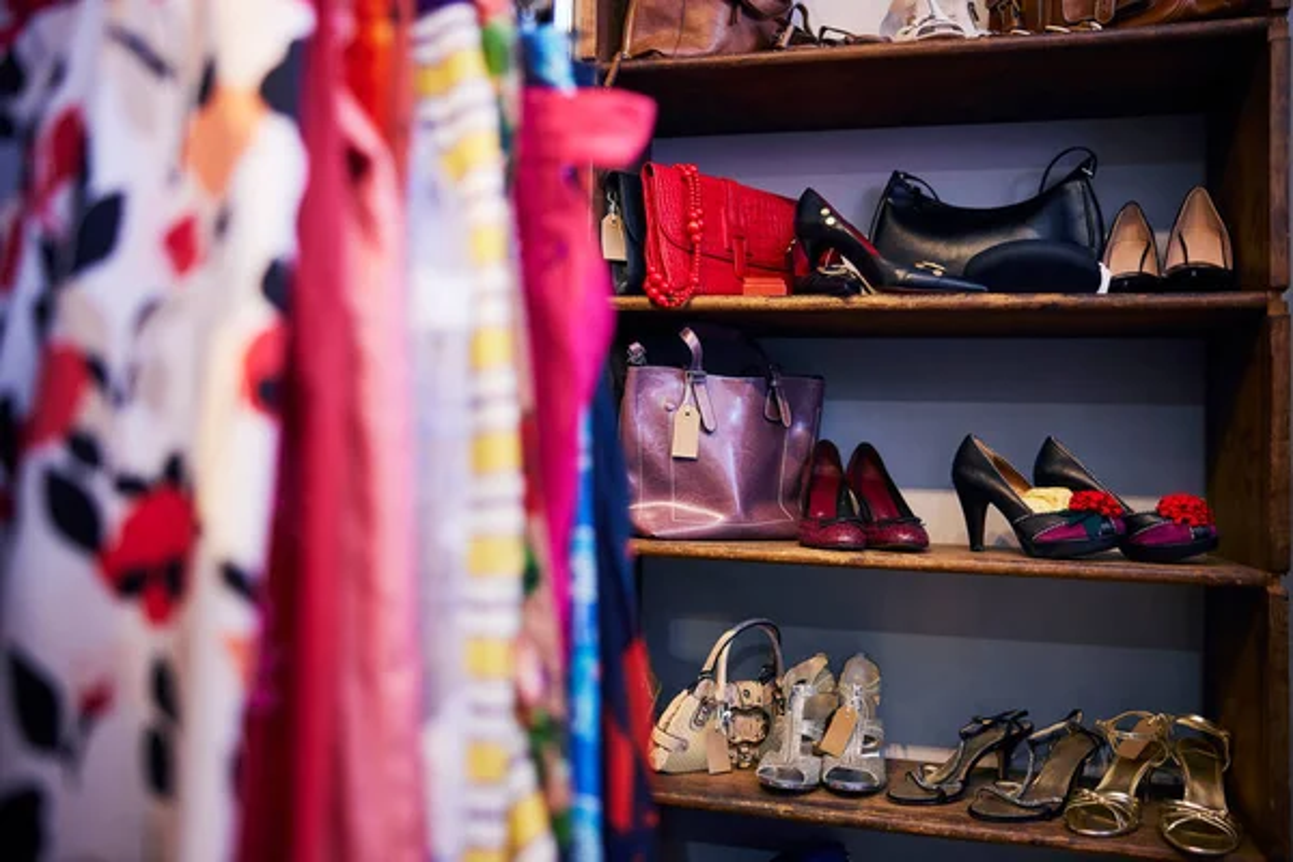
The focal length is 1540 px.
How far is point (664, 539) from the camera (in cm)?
186.1
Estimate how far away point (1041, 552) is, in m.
1.743
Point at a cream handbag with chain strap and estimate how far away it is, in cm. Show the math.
Pixel: (720, 712)
Endpoints: (671, 772), (779, 630)
Size in pixels = √((779 - 671)² + (772 - 630)²) = 178 px
Real size ≈ 21.9 cm
Distance from the camera = focal length · real size / size in pixels = 1540 · 21.9 / 178 = 189.5 cm
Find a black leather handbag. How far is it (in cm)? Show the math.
Pixel: (990, 227)
Endpoints: (871, 233), (1097, 205)
Size in pixels = √((1097 - 871)² + (233 - 205)²) = 228 px
Real size ≈ 28.1 cm
Distance from the camera = focal length · real size / size in pixels = 1540 · 28.1 / 228 = 189.8 cm
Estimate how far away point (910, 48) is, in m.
1.770
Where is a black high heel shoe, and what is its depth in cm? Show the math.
Pixel: (856, 257)
Endpoints: (796, 231), (981, 292)
Size in pixels = √((981 - 796)² + (292 - 231)²) = 195 px
Real size ≈ 23.2 cm
Distance from the camera = focal length · real size / size in pixels = 1540 · 23.2 / 195 = 183.2 cm
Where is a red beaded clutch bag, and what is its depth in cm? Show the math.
Pixel: (714, 235)
Endpoints: (647, 214), (789, 261)
Size in pixels = √((789 - 647)² + (261 - 214)²) = 150 px
Real size ≈ 18.4 cm
Distance from the camera = focal length · real size / size in pixels = 1540 · 18.4 / 150 = 188.9 cm
